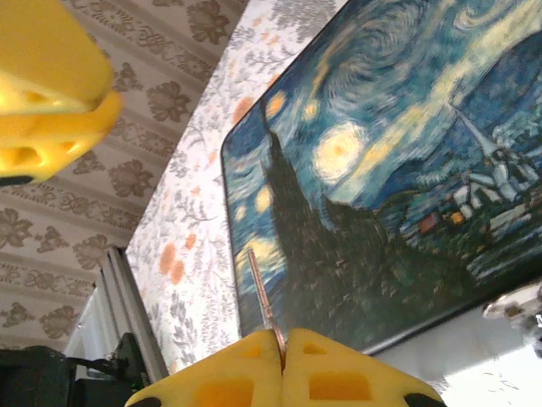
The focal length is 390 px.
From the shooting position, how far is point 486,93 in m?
0.13

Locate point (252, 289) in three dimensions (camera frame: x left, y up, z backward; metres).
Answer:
(0.009, -0.043, -0.198)

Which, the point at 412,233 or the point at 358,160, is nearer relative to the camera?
the point at 412,233

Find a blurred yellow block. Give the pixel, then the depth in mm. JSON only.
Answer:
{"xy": [23, 71], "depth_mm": 85}

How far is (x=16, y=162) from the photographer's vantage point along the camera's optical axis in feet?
0.38

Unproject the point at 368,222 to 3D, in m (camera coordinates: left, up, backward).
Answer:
(-0.039, -0.007, -0.156)

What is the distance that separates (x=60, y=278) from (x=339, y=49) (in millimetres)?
626

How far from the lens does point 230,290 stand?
0.36 meters

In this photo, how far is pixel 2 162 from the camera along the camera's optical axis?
113mm

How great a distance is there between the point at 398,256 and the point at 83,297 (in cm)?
67.5

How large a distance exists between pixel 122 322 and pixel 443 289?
1.623 ft

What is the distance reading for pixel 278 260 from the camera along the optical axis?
7.49 inches

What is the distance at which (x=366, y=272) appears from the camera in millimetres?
149

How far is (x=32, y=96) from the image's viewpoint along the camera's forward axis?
0.302 feet

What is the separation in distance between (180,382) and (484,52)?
14.6cm

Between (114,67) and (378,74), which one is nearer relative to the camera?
(378,74)

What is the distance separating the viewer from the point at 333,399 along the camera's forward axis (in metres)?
0.07

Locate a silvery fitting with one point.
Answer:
(539, 307)

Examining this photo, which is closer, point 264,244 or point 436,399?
point 436,399
